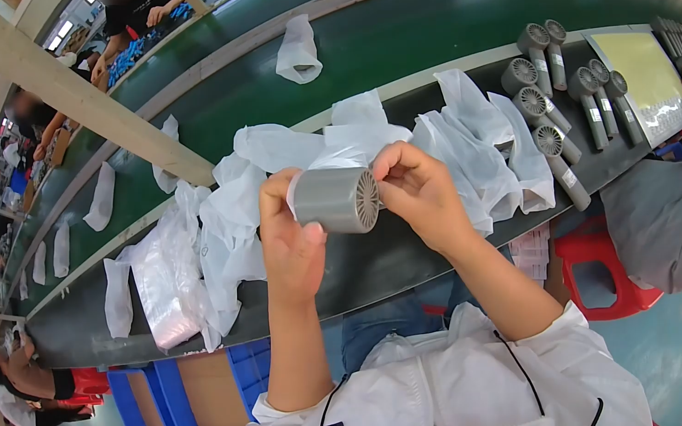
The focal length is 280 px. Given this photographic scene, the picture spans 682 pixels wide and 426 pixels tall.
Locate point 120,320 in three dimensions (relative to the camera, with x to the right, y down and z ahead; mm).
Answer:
(-513, 251, 471)

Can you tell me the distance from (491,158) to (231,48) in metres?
0.659

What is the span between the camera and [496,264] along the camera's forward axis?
0.262 metres

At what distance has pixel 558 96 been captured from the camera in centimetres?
39.0

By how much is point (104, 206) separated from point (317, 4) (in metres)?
0.781

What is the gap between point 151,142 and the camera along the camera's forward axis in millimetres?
337

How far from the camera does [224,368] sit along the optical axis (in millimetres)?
984

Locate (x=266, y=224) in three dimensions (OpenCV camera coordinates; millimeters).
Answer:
(-69, 11, 258)

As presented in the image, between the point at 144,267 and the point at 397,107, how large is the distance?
57.3 cm

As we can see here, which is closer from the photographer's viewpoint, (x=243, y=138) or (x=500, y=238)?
(x=500, y=238)

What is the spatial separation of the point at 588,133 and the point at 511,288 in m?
0.390

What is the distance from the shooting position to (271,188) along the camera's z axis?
254 millimetres

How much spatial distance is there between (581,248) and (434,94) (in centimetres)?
86.6

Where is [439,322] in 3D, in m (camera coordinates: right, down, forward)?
(0.176, 0.196, 0.456)

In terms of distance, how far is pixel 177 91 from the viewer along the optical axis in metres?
0.641

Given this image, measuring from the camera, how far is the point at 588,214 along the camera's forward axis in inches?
29.87

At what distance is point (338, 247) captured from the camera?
0.482m

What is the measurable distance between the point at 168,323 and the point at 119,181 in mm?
476

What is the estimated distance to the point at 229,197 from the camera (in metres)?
0.450

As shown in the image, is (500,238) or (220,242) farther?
(220,242)
